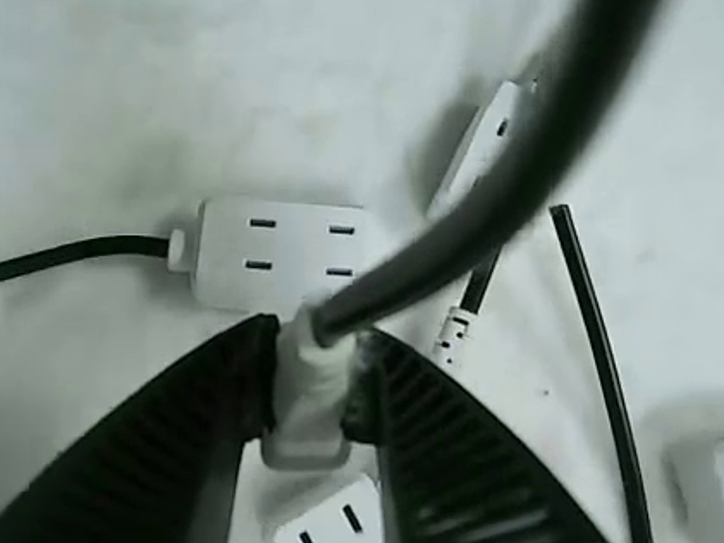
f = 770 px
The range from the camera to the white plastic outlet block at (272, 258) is 0.23 metres.
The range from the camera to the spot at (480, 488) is 0.10 metres.
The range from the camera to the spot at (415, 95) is 0.25 metres.
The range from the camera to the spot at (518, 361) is 0.23 metres.
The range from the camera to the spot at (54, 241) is 0.22 metres.
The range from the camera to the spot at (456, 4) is 0.27 metres.
